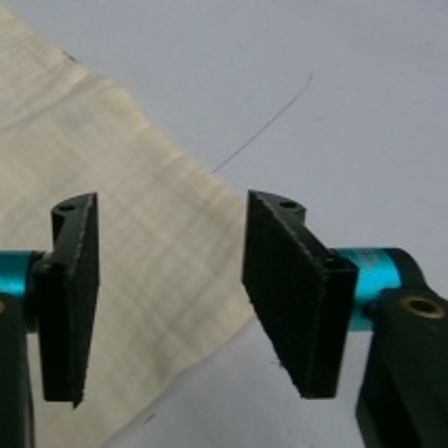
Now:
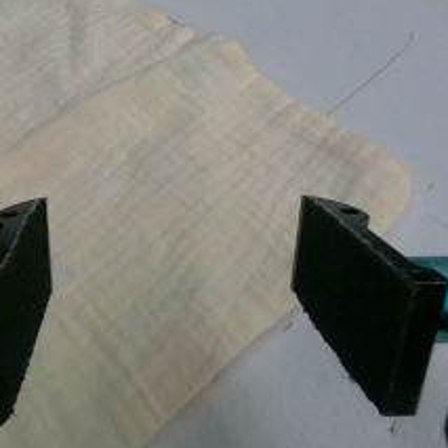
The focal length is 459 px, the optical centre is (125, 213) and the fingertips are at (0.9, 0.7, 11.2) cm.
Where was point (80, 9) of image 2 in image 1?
out of view
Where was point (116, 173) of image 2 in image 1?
out of view
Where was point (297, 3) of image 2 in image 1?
[198, 37]
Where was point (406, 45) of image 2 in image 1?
[305, 87]
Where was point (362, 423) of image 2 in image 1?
out of view
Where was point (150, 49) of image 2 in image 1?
[41, 90]
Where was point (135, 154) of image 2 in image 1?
[12, 217]
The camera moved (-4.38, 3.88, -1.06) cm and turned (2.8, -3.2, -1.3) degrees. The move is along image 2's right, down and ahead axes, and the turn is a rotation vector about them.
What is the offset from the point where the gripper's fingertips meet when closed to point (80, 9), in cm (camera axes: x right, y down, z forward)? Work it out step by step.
Match in image 1: out of view, so can't triangulate
Depth by eye ~ 29.4 cm
Right of the camera = (x - centre x) * depth / focal length = (80 - 125) * 29.4 / 459 = -2.9 cm
Down from the camera = (y - centre y) * depth / focal length = (9 - 213) * 29.4 / 459 = -13.1 cm
From the fingertips = (right, down, depth) - fingertips = (-2.9, -13.1, 29.4) - (0.9, 0.7, 11.2) = (-3.8, -13.8, 18.2) cm
Between the fingers? no
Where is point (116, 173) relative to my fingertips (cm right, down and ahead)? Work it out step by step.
Match in image 1: out of view, so can't triangulate
Depth by eye ~ 21.1 cm
Right of the camera = (x - centre x) * depth / focal length = (116 - 125) * 21.1 / 459 = -0.4 cm
Down from the camera = (y - centre y) * depth / focal length = (173 - 213) * 21.1 / 459 = -1.8 cm
From the fingertips = (right, down, depth) - fingertips = (-0.4, -1.8, 21.1) - (0.9, 0.7, 11.2) = (-1.3, -2.5, 9.9) cm
Between the fingers? no
